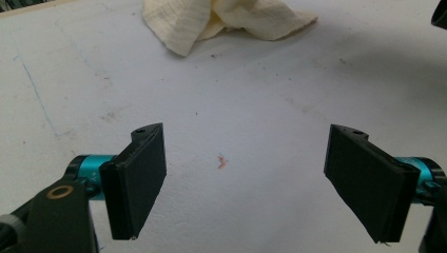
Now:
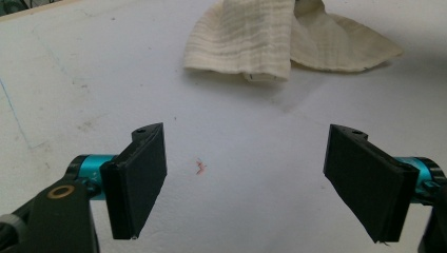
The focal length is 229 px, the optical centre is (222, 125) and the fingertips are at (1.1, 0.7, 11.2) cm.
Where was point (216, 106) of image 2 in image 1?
[236, 104]
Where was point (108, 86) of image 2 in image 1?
[130, 79]
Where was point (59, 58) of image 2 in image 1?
[82, 50]
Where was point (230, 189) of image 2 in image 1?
[251, 184]
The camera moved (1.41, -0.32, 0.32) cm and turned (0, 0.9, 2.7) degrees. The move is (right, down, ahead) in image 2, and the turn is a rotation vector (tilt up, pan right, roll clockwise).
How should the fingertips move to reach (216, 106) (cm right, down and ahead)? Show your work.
In image 1: (236, 104)
Lens distortion: small
Corrected for the turn = (236, 104) rotated by (0, -0.9, -2.7) degrees = (231, 103)
Shift in x = 231 - 216 = 15 px
Pixels from centre = 231 - 222 = 9 px
Depth = (focal length · move right - pixels from centre · move ahead) / shift = (229 · 1.41 - 9 · 0.32) / 15 = (322.89 - 2.88) / 15 = 320.01 / 15 = 21.3 cm
Right of the camera = (x - centre x) · depth / focal length = (216 - 222) · 21.3 / 229 = -0.6 cm
Down from the camera = (y - centre y) · depth / focal length = (106 - 125) · 21.3 / 229 = -1.8 cm
From the fingertips = (right, down, depth) - fingertips = (-0.6, -1.8, 21.3) - (1.1, 0.7, 11.2) = (-1.7, -2.5, 10.1) cm
Would closing now pinch that exact spot? no
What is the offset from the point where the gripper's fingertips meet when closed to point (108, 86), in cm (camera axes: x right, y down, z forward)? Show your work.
In image 1: (130, 79)
Lens distortion: small
Corrected for the turn = (130, 79) rotated by (0, -0.9, -2.7) degrees = (124, 83)
Shift in x = 124 - 108 = 16 px
Pixels from centre = 124 - 222 = -98 px
Depth = (focal length · move right - pixels from centre · move ahead) / shift = (229 · 1.41 - (-98) · 0.32) / 16 = (322.89 - (-31.36)) / 16 = 354.25 / 16 = 22.1 cm
Right of the camera = (x - centre x) · depth / focal length = (108 - 222) · 22.1 / 229 = -11.0 cm
Down from the camera = (y - centre y) · depth / focal length = (86 - 125) · 22.1 / 229 = -3.8 cm
From the fingertips = (right, down, depth) - fingertips = (-11.0, -3.8, 22.1) - (1.1, 0.7, 11.2) = (-12.1, -4.5, 10.9) cm
Would closing now pinch that exact spot? no
